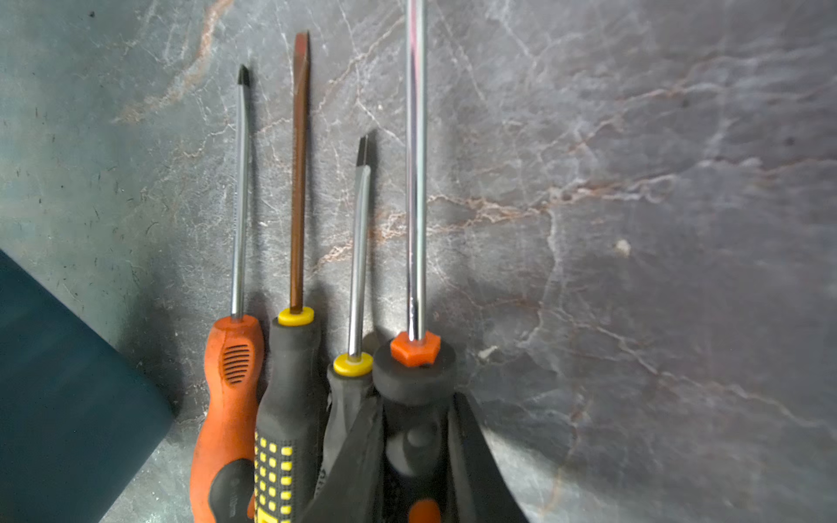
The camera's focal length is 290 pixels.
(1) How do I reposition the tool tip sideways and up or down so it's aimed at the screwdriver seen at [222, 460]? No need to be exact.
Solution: I'd say 8 cm left and 4 cm down.
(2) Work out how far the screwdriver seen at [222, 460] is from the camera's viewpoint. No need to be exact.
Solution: Its depth is about 13 cm.
